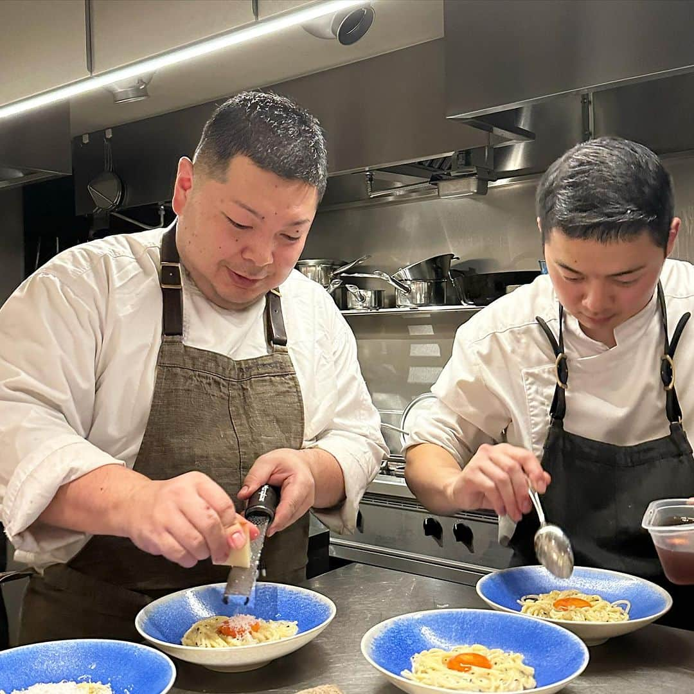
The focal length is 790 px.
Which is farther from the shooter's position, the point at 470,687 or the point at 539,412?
the point at 539,412

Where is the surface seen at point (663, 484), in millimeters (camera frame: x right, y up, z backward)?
(674, -294, -1688)

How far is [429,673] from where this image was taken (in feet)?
3.91

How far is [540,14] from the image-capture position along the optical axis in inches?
98.8

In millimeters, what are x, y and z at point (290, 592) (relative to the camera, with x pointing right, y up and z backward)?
(-106, -460, -1483)

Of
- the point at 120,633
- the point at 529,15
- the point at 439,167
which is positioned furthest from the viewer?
the point at 439,167

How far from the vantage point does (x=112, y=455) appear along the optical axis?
5.15 ft

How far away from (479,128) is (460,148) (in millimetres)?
771

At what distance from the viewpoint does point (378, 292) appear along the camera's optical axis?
420 cm

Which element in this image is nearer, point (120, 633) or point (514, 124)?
point (120, 633)

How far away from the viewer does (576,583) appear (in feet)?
5.19

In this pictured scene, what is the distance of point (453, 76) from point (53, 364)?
1.75 metres

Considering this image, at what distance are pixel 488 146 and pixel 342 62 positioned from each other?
3.29 ft

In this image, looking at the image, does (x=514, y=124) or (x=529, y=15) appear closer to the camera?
(x=529, y=15)

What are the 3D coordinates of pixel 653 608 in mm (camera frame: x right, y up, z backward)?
(547, -467, -1413)

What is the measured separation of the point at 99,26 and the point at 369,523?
2261mm

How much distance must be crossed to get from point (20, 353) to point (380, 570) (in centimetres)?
89

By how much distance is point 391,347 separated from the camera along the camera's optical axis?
438 centimetres

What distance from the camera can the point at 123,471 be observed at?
4.25 ft

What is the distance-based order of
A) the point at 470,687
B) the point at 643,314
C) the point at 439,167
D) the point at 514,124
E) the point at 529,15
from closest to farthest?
the point at 470,687, the point at 643,314, the point at 529,15, the point at 514,124, the point at 439,167

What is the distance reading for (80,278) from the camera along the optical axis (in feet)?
5.17

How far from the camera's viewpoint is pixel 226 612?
1.46 m

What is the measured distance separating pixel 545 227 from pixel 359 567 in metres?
0.86
